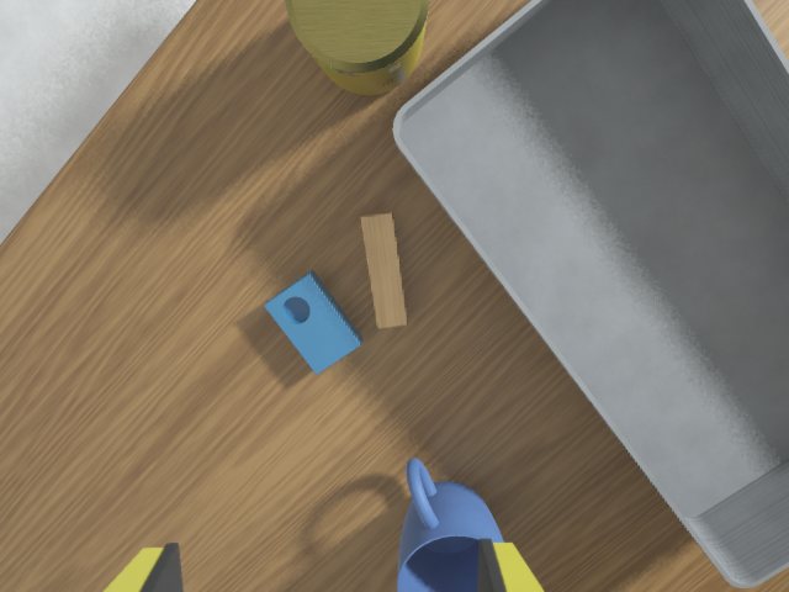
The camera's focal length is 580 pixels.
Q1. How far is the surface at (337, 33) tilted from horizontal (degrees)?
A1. 0

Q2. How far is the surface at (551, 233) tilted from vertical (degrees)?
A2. 90

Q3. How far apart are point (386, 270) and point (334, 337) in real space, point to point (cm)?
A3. 6.2

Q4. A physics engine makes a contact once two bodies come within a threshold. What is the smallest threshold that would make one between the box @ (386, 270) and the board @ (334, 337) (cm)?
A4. 1.5

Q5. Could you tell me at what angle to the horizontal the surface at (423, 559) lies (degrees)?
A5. 81

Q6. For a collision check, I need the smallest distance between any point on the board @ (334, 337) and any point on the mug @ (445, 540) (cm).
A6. 9.0

